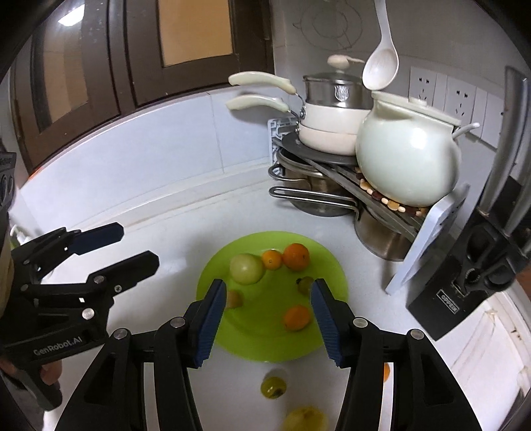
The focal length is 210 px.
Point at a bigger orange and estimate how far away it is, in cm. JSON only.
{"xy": [295, 258], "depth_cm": 29.7}
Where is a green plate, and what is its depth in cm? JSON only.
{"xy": [251, 331], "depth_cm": 24.7}
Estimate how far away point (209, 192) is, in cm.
49.0
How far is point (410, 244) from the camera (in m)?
0.277
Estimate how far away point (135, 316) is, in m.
0.264
